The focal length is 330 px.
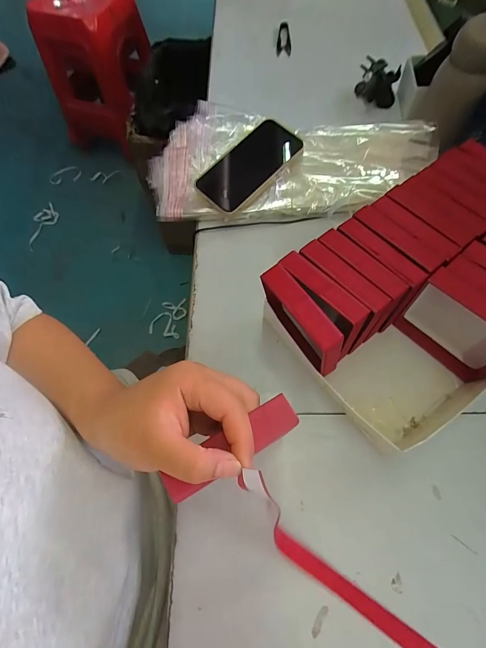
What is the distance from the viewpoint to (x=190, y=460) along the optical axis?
0.585ft

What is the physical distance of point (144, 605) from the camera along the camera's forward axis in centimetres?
31.4

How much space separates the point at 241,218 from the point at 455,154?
0.246m

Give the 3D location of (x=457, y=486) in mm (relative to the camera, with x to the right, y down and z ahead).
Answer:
(197, 148, 304)

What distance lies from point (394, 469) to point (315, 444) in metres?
0.074

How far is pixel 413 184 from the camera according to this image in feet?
1.108

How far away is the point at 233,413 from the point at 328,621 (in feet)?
0.698

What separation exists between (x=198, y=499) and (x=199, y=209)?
34.1cm

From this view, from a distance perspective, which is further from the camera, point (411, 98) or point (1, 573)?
point (411, 98)

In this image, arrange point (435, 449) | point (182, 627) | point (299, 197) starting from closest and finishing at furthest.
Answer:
1. point (182, 627)
2. point (435, 449)
3. point (299, 197)

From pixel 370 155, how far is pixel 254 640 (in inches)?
20.84

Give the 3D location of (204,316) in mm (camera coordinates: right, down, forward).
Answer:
(-60, -11, 520)

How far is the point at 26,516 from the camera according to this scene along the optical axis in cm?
19.8

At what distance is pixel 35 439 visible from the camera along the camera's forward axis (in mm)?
215

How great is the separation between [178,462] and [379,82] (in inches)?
25.31

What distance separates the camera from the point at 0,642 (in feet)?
0.565

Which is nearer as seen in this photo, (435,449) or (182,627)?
(182,627)

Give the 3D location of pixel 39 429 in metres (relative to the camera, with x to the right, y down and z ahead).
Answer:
(-0.135, 0.070, 0.221)

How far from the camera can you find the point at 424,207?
0.325m

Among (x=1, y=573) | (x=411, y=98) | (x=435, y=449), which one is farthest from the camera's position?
(x=411, y=98)

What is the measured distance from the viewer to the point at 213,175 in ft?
1.469

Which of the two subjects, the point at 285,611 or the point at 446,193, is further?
the point at 446,193

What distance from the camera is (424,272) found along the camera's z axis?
288 millimetres
